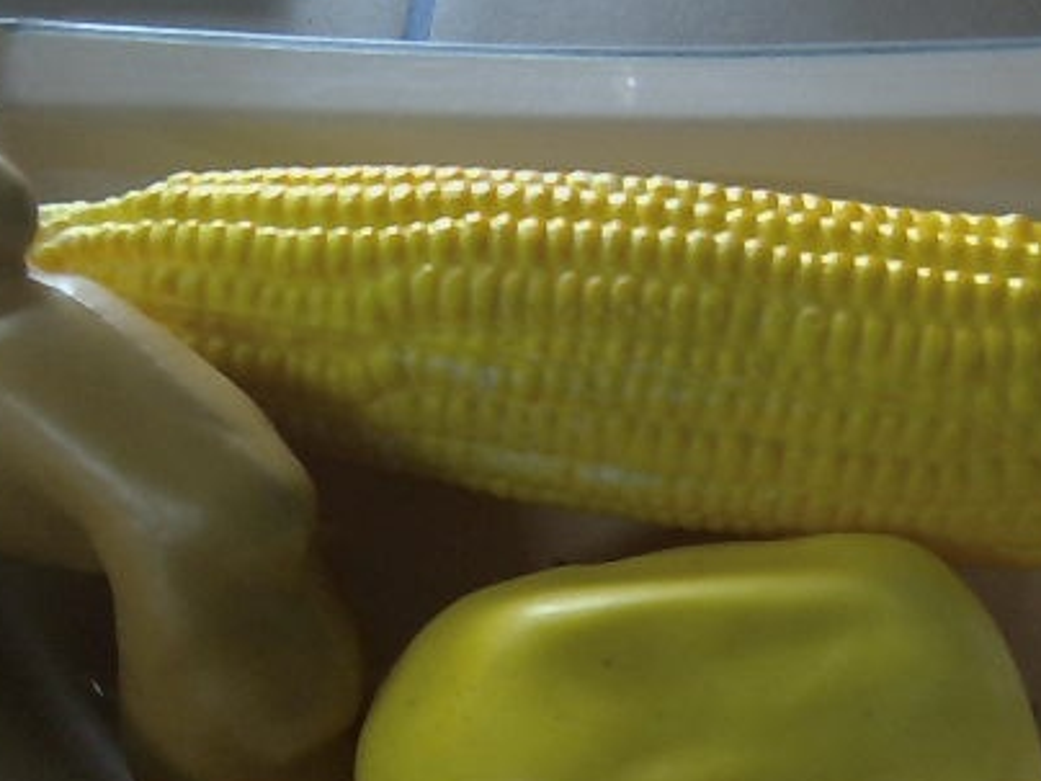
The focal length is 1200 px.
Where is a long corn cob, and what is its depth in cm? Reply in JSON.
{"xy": [740, 362], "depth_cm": 15.0}
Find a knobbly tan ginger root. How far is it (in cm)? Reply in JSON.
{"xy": [70, 434], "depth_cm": 13.6}
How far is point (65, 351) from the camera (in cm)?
13.8
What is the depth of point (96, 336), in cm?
14.0
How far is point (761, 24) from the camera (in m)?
0.472
